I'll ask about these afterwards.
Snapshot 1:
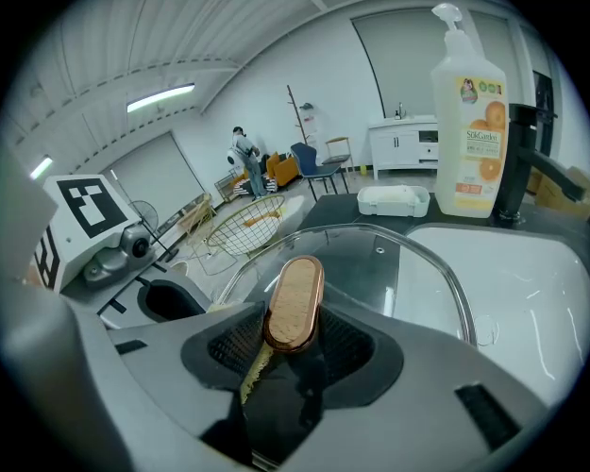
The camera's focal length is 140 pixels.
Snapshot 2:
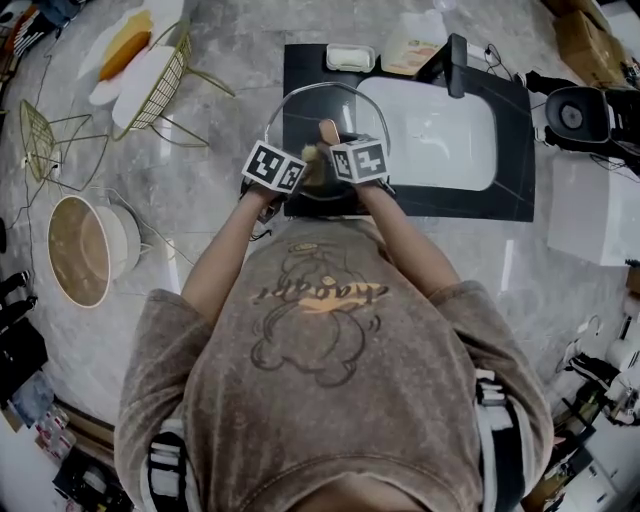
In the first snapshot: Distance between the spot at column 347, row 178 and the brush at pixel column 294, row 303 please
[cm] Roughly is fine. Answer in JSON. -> {"result_cm": 250}
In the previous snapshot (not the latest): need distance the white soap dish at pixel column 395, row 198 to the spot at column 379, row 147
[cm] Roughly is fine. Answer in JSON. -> {"result_cm": 204}
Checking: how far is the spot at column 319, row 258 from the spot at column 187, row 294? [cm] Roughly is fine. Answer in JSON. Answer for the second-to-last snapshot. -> {"result_cm": 17}
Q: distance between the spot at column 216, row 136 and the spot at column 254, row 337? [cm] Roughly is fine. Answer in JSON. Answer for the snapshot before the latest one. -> {"result_cm": 490}
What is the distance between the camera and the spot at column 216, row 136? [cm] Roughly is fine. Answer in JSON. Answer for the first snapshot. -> {"result_cm": 330}
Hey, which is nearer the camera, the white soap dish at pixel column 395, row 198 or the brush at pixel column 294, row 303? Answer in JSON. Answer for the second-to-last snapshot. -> {"result": "brush"}
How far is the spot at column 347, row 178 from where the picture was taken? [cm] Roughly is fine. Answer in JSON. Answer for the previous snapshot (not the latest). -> {"result_cm": 221}
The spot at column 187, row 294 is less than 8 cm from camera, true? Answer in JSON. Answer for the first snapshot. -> {"result": false}
